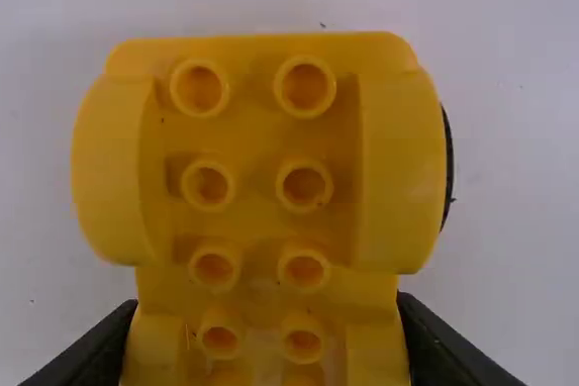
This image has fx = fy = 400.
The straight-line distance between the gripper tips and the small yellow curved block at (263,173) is 0.046 meters.
